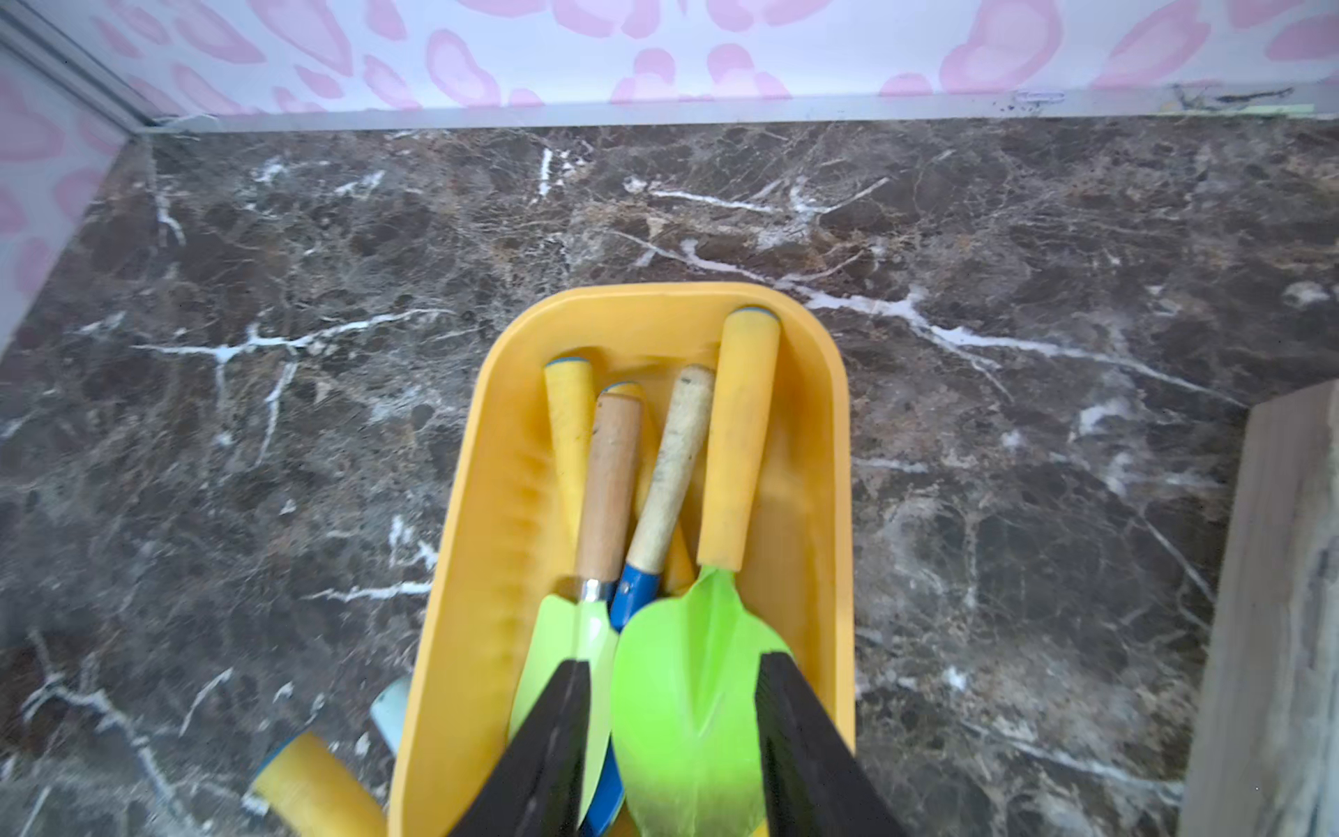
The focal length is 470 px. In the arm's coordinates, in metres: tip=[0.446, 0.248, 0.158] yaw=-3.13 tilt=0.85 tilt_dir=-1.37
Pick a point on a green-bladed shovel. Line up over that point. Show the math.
Green-bladed shovel: pixel (689, 689)
Going straight down, the gripper lands at: (714, 654)
Offset right in the picture ~ -0.009 m
Offset up in the picture ~ -0.011 m
Picture right, in the arm's axes = (cos(yaw), sin(yaw)) = (cos(-3.13), sin(-3.13)) = (-1.000, -0.012)
Picture up, in the arm's axes = (-sin(yaw), cos(yaw)) = (0.012, -1.000)
Move = offset right * picture right + offset up * picture up = -0.009 * (-1.000, -0.012) + (-0.011) * (0.012, -1.000) = (0.009, 0.011) m
Target = tip + move = (0.446, 0.248) + (0.009, 0.011) = (0.455, 0.259) m
Length of the move = sqrt(0.009**2 + 0.011**2) = 0.014 m
Lined up before the move (within 0.02 m)? 0.014 < 0.02, so yes
